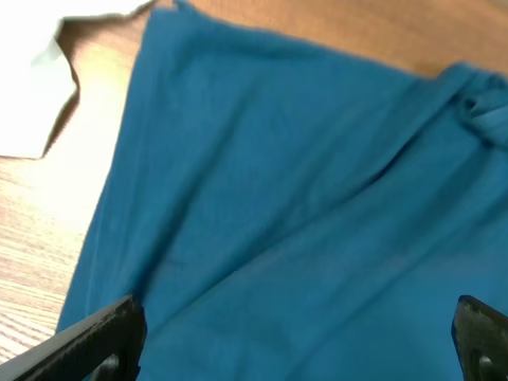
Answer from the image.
Prompt: What is the Euclidean distance from the gripper fingertips to the white garment at pixel 16,100, in inches? Roughly is fine. Format: JSON
Response: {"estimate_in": 12}

Prompt: Is 20 in more than the distance from the fingertips to the blue garment at pixel 340,191? Format: JSON
Response: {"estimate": true}

